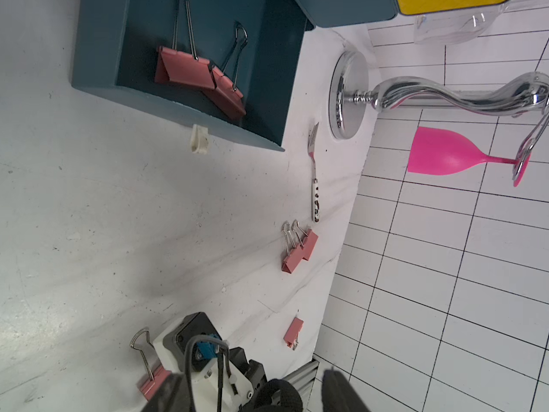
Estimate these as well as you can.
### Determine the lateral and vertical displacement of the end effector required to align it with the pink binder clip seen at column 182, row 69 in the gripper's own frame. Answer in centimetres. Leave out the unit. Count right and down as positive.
(-5.3, -8.3)

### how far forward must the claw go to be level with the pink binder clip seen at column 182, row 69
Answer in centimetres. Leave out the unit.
20.9

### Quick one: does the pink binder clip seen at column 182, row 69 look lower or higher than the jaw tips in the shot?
higher

